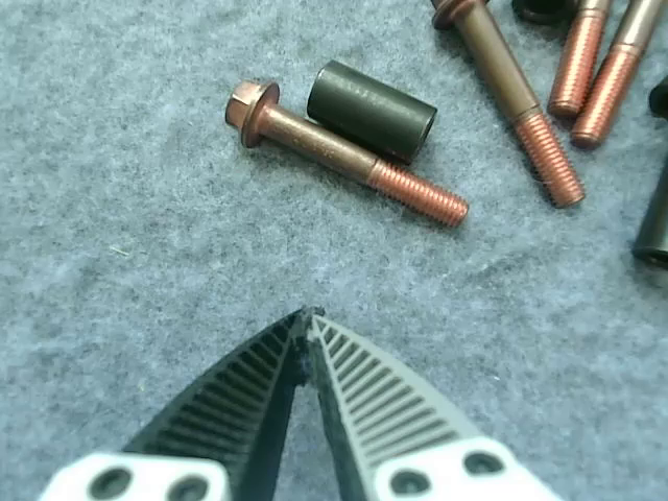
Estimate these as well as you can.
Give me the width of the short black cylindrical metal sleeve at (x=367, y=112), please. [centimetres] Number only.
1.8

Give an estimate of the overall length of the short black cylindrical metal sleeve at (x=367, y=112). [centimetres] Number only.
3.5

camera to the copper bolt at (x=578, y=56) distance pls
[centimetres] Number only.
13.6

